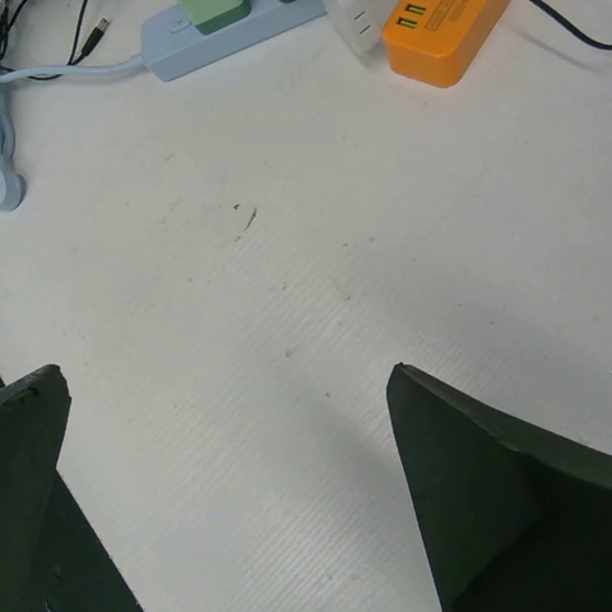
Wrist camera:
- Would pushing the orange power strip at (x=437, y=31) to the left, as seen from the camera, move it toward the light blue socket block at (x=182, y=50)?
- Yes.
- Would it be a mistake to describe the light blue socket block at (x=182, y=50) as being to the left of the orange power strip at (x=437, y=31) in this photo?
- No.
